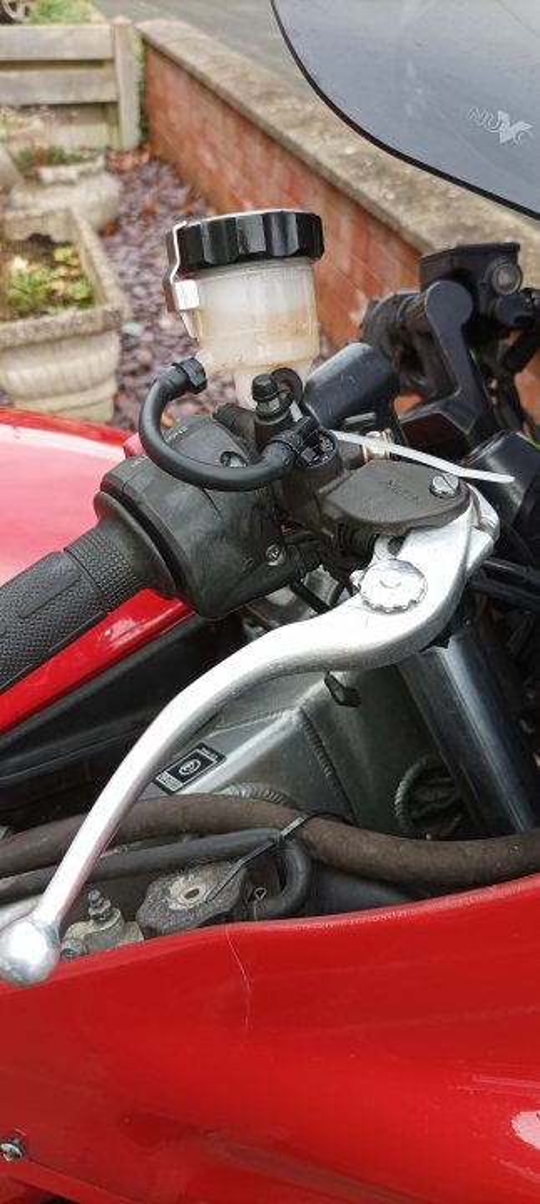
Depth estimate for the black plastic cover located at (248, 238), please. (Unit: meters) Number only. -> 0.562
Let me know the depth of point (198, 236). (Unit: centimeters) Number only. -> 55.8
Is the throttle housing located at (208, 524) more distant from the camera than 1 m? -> No.
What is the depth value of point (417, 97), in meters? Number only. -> 0.579
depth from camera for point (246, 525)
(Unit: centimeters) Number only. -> 56.5
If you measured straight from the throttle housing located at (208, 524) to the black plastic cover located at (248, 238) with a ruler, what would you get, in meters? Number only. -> 0.106
